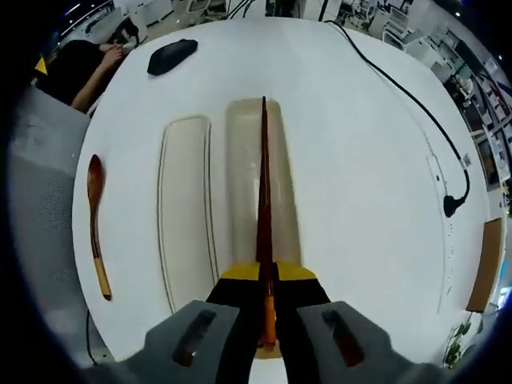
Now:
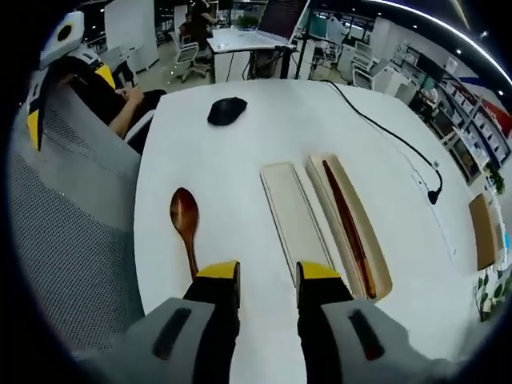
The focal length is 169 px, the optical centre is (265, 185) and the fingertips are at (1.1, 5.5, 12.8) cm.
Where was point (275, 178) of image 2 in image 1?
[178, 135]
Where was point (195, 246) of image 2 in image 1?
[100, 215]
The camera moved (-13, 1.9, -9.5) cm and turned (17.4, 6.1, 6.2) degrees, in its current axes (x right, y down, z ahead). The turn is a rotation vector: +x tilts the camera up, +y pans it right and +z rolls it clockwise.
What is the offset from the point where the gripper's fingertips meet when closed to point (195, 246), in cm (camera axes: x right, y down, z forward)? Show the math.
In image 1: (100, 215)
Lens distortion: too large to triangulate
Depth by eye ≈ 18.6 cm
Right of the camera ≈ -8.7 cm
Down from the camera ≈ 7.4 cm
Offset = (right, down, depth) − fingertips = (-8.7, 7.4, 18.6) − (1.1, 5.5, 12.8) = (-9.8, 1.9, 5.8) cm
Between the fingers? no
